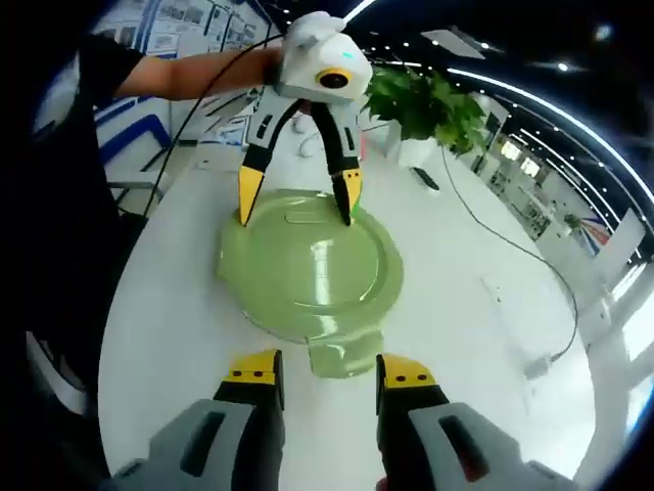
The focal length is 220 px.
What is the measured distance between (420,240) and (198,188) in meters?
0.40

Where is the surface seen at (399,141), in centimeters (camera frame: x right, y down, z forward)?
(17.2, -31.7, 55.3)

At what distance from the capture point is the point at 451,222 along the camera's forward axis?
46.4 cm

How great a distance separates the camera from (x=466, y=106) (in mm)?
381

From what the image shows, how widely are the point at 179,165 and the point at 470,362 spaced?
92.44 inches

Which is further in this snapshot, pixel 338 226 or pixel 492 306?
pixel 492 306

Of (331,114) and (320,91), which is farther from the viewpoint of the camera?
(331,114)

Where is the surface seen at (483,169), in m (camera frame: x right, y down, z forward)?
(2.952, -1.678, 3.486)

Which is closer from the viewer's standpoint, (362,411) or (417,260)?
(362,411)

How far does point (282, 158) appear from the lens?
0.43m

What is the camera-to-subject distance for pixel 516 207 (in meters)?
2.90

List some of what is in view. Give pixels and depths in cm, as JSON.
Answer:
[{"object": "green potted plant", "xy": [424, 102], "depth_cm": 40.7}]

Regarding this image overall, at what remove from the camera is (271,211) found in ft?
0.65

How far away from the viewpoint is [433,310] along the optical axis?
0.889 ft

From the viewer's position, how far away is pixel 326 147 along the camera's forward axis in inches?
8.53

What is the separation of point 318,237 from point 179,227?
0.664 feet

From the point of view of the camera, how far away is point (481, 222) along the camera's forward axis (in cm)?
54.6

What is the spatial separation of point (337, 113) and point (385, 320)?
9.22 inches
